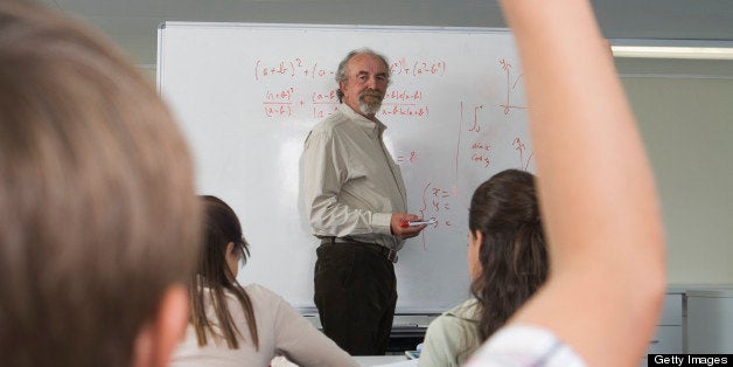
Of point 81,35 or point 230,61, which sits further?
point 230,61

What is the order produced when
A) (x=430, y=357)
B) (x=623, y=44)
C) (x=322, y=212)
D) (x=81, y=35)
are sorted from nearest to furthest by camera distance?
(x=81, y=35) < (x=430, y=357) < (x=322, y=212) < (x=623, y=44)

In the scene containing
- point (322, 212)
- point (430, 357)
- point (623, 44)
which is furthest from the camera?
point (623, 44)

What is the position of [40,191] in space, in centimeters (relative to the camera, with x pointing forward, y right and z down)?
(23, -8, 0)

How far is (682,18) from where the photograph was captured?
5605 mm

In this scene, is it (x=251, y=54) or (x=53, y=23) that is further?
(x=251, y=54)

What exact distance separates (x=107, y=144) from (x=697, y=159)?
274 inches

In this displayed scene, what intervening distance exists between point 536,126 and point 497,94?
385 cm

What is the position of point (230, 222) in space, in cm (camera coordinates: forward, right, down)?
(221, -33, 10)

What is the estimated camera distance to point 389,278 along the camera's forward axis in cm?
385

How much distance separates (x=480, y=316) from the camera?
6.32ft

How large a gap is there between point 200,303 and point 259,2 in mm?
3760

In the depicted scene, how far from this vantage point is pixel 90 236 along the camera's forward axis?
0.24 meters

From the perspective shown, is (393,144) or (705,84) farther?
(705,84)

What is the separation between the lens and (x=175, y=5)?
5344mm

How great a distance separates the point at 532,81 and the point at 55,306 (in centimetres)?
21

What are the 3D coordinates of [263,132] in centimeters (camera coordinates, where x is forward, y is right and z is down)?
(408, -47, -23)

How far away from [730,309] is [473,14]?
2.52 metres

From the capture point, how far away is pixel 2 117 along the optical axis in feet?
0.77

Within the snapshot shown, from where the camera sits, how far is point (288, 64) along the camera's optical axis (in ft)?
13.4

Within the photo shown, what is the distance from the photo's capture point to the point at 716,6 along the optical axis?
5363mm

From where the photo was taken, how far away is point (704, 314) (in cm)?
589

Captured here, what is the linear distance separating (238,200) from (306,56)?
28.1 inches
